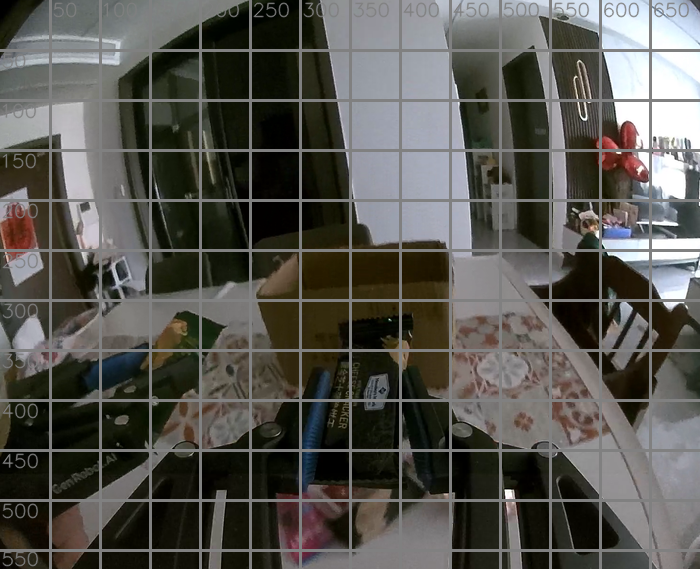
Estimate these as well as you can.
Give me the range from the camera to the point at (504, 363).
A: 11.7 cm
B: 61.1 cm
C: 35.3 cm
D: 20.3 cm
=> C
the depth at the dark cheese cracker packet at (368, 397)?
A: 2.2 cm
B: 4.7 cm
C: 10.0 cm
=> C
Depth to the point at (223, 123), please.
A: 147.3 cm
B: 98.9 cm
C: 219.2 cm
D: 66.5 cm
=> A
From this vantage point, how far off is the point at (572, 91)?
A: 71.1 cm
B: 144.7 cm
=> B
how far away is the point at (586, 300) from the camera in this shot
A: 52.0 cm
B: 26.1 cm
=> A
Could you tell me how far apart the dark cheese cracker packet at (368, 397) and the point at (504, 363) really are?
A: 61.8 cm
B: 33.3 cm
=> B
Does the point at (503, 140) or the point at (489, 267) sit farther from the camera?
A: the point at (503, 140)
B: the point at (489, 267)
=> A
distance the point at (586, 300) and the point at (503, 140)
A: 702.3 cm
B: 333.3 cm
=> B
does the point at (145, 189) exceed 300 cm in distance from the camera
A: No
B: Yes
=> A
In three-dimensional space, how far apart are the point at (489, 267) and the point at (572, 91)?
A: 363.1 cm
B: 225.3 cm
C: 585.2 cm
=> B
